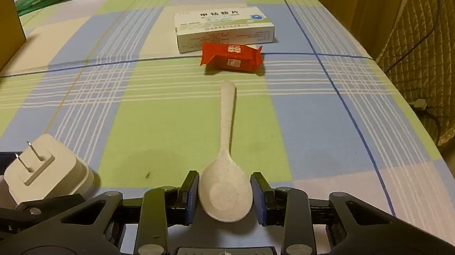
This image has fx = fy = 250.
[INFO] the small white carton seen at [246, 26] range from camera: 30 centimetres
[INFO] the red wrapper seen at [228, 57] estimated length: 7 centimetres
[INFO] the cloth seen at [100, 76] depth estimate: 27 centimetres
